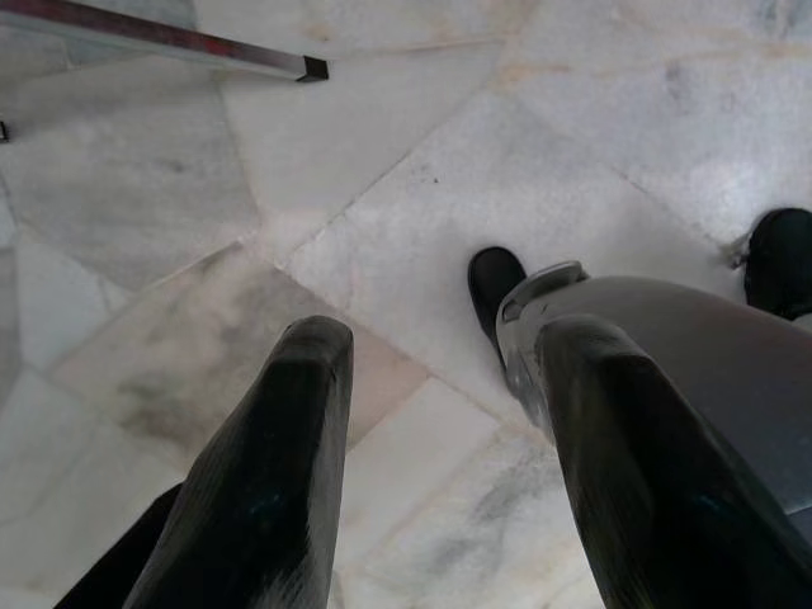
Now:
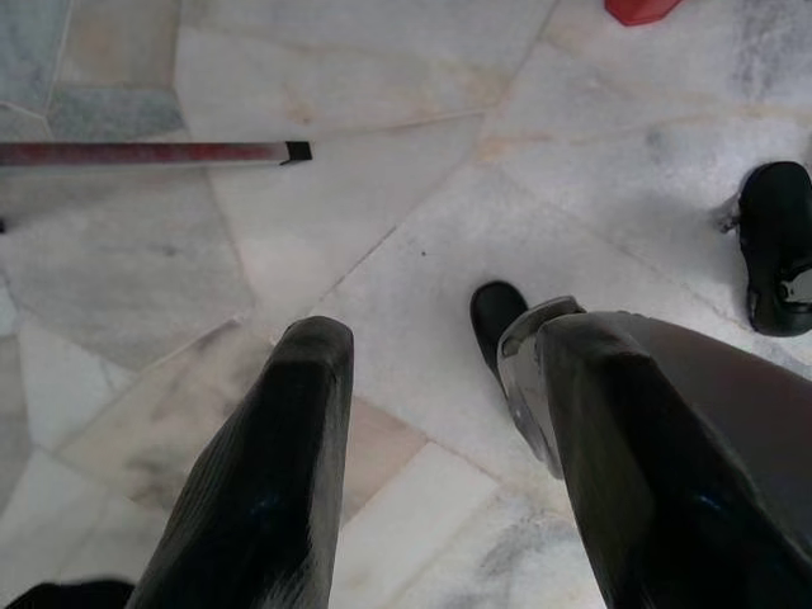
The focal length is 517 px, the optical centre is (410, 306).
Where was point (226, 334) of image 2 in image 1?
[230, 256]
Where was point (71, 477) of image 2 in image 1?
[61, 401]
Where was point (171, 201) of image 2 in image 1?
[182, 115]
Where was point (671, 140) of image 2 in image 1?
[691, 76]
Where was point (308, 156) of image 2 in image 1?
[325, 76]
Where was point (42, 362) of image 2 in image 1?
[38, 278]
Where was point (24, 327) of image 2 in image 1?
[22, 242]
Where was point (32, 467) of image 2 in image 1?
[21, 388]
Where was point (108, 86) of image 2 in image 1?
out of view
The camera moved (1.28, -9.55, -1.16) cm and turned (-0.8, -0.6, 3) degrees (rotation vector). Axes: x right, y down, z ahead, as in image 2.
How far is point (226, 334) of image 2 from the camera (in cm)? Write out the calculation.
In image 1: (230, 256)
Lens distortion: small
Without the rotation = (230, 256) rotated by (0.8, 0.6, -3) degrees = (233, 258)
Disparity in y = 258 - 334 = -76 px
Pixels from centre = 258 - 306 = -48 px
Depth = (focal length · move down - pixels from centre · move ahead) / disparity = (517 · (-9.55) - (-48) · (-1.16)) / (-76) = (-4937.35 - 55.68) / (-76) = -4993.03 / (-76) = 65.7 cm
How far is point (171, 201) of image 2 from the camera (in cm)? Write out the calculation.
In image 1: (182, 115)
Lens distortion: small
Without the rotation = (182, 115) rotated by (0.8, 0.6, -3) degrees = (177, 120)
Disparity in y = 120 - 201 = -81 px
Pixels from centre = 120 - 306 = -186 px
Depth = (focal length · move down - pixels from centre · move ahead) / disparity = (517 · (-9.55) - (-186) · (-1.16)) / (-81) = (-4937.35 - 215.76) / (-81) = -5153.11 / (-81) = 63.6 cm
